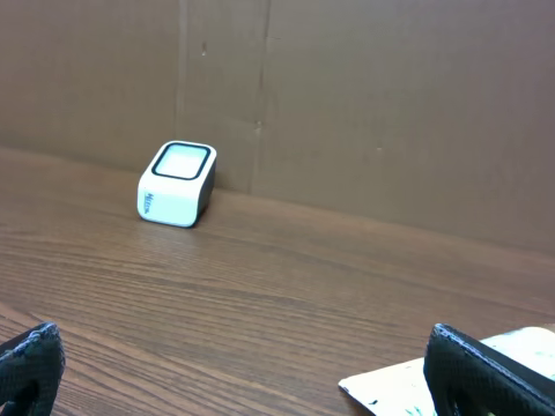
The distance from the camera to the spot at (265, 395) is 29.8 centimetres.
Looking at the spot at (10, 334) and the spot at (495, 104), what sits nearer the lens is the spot at (10, 334).
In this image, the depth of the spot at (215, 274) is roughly 43.5 centimetres.
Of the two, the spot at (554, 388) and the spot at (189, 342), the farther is the spot at (189, 342).
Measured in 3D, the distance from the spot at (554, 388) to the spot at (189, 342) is 31.1 centimetres.
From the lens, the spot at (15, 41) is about 66.1 centimetres away.
